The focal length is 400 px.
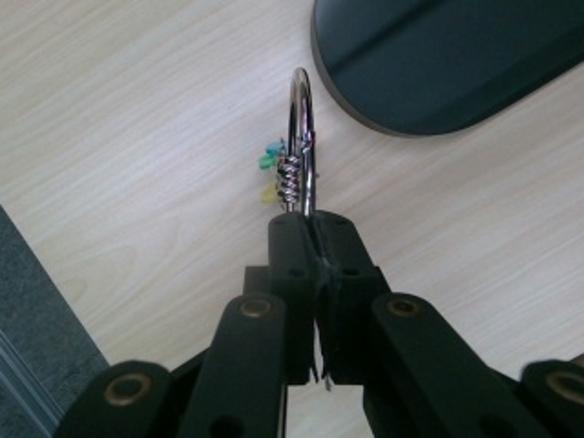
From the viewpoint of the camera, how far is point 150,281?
303 millimetres

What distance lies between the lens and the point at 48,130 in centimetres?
28.5

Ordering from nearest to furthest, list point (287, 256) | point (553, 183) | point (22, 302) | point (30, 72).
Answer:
point (287, 256), point (30, 72), point (553, 183), point (22, 302)

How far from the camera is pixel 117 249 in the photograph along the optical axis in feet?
0.980

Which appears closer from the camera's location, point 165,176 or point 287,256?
point 287,256

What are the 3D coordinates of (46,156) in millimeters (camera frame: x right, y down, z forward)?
(-185, -48, 288)

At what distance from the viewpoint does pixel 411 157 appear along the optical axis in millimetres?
296

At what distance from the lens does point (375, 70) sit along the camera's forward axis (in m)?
0.286

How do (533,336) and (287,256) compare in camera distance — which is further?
(533,336)

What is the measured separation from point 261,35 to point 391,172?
0.446 feet

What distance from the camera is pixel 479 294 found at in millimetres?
312

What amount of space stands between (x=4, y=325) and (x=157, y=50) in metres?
1.114

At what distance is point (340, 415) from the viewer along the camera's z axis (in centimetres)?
32.5

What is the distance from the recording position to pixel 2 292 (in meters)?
1.028

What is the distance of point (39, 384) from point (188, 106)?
1.155m

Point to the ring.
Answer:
(302,137)

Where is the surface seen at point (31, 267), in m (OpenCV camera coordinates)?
(-0.699, 0.130, 1.020)

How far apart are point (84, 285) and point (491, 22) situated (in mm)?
358
